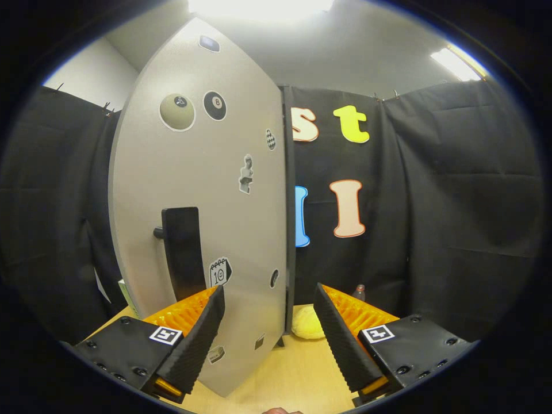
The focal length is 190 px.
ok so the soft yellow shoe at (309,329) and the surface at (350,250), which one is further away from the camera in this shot surface at (350,250)
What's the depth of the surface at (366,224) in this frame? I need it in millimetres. 830
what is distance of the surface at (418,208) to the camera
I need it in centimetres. 69.5
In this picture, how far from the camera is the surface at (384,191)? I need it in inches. 32.1
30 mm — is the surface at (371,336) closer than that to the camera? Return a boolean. False
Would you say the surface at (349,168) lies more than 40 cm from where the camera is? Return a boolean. True
